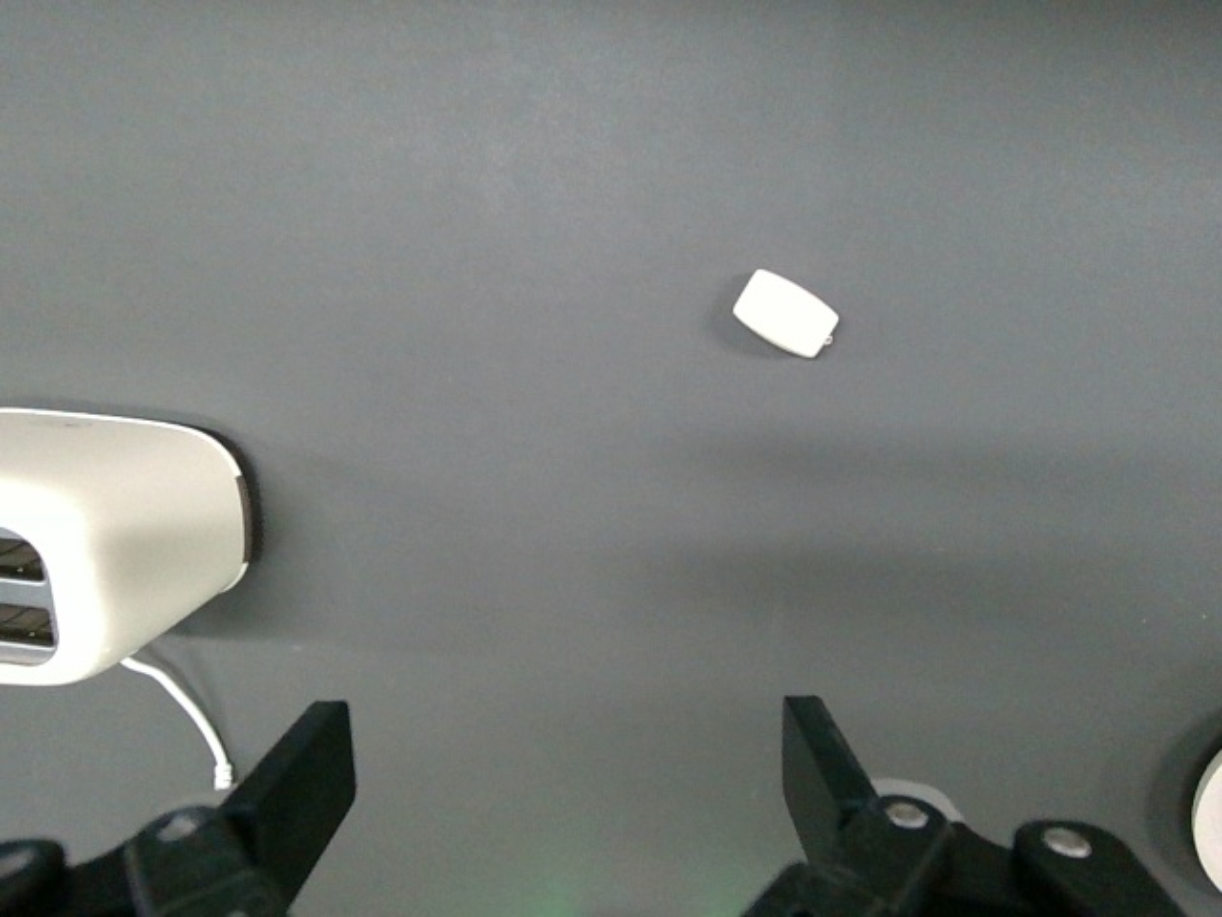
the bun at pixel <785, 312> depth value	47.3cm.
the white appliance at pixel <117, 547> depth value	42.6cm.
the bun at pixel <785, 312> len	6.7cm.
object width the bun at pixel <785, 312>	4.1cm.
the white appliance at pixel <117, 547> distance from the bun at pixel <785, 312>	42.6cm.
